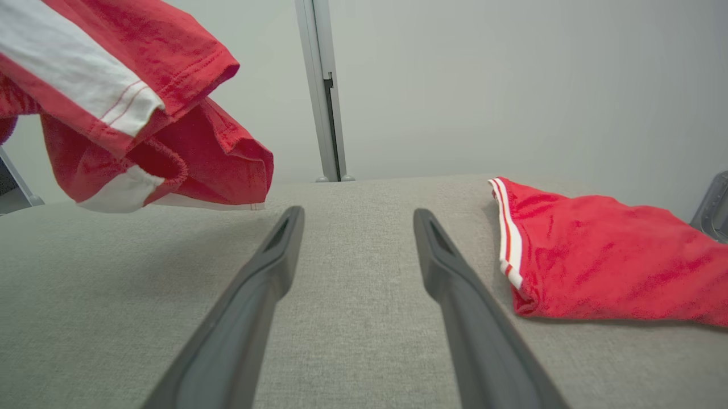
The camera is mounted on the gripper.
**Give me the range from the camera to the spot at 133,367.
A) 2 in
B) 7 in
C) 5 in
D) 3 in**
B) 7 in

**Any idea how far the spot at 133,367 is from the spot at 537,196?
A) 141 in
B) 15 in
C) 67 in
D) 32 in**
B) 15 in

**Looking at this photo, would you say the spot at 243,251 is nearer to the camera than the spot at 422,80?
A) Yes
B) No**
A) Yes

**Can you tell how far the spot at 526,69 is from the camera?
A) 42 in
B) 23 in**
B) 23 in

